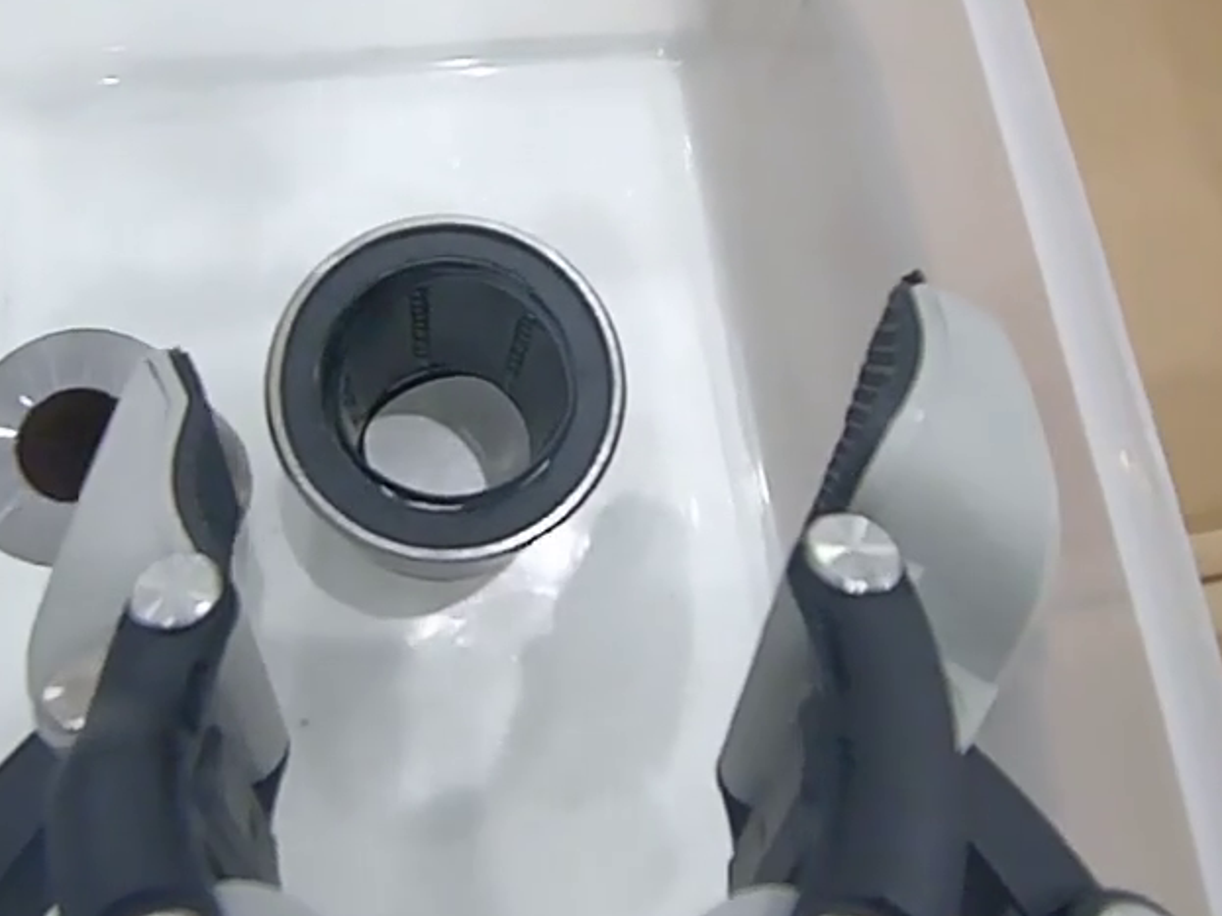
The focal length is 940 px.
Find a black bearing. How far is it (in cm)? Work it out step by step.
Position in the image: (326, 389)
Edge pixels: (290, 303), (598, 479)
Span in pixels = √((598 − 290)² + (479 − 303)²) = 355 px
Real span ≈ 5.2 cm
Depth = focal length × real span / span in pixels = 940 × 5.2 / 355 = 13.8 cm
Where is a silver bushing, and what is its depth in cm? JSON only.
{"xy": [2, 467], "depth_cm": 14.4}
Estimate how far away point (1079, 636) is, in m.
0.118
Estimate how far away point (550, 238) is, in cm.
21.8
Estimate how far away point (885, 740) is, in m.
0.073
